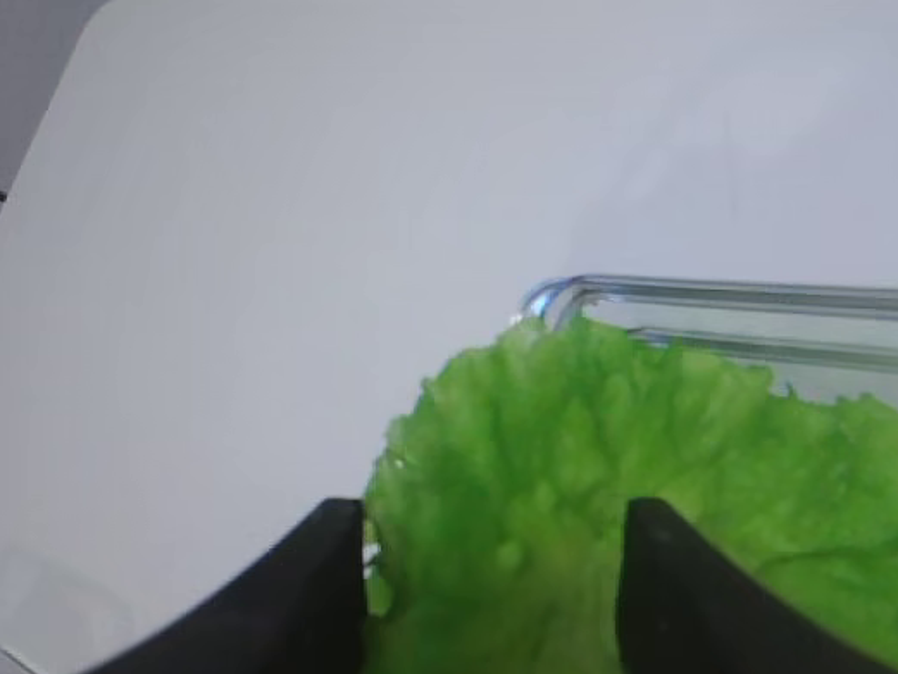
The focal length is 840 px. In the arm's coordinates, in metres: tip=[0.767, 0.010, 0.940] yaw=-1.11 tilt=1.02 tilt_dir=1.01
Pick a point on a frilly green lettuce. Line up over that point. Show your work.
Frilly green lettuce: at (714, 457)
Going straight down, the gripper lands at: (609, 593)
Offset right in the picture ≈ 0.014 m
Offset up in the picture ≈ 0.026 m
Picture right, in the arm's axes = (cos(yaw), sin(yaw)) = (cos(-1.11), sin(-1.11)) = (0.445, -0.896)
Picture up, in the arm's axes = (-sin(yaw), cos(yaw)) = (0.896, 0.445)
Move = offset right × picture right + offset up × picture up = 0.014 × (0.445, -0.896) + 0.026 × (0.896, 0.445) = (0.030, -0.001) m
Goal = tip + move = (0.767, 0.010) + (0.030, -0.001) = (0.797, 0.009) m
Length of the move = √(0.030² + (-0.001)²) = 0.030 m
Already lined up (within 0.02 m)? 0.030 ≥ 0.02, so no
